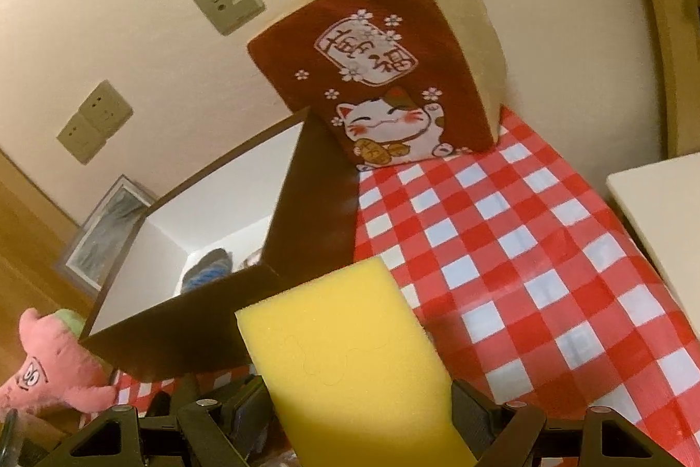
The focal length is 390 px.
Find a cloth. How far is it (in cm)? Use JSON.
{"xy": [538, 301], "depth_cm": 27.3}
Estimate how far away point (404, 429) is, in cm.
13.0
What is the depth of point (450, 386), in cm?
13.5
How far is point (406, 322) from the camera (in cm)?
14.4
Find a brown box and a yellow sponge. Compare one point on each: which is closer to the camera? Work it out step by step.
Brown box: at (282, 194), depth ≈ 31.0 cm
Yellow sponge: at (357, 381), depth ≈ 13.6 cm
Depths: 13.6 < 31.0
Closer to the camera: yellow sponge
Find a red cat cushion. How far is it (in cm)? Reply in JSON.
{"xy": [392, 49], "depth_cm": 32.1}
